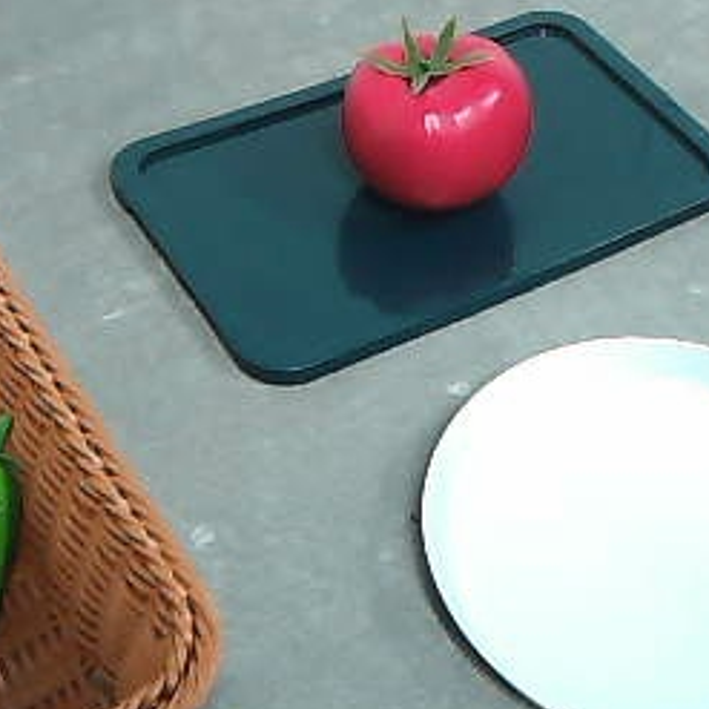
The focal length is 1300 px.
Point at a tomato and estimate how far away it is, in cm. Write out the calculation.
Position in the image: (434, 121)
Edges: (346, 134), (529, 100)
Apparent span = √((529 - 346)² + (134 - 100)²) = 186 px
Physical span ≈ 8.1 cm
Depth = focal length × physical span / apparent span = 1300 × 8.1 / 186 = 56.6 cm
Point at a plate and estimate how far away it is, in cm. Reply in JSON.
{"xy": [670, 543], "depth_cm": 49.3}
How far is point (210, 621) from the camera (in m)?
0.396
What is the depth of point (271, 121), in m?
0.629
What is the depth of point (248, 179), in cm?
60.3
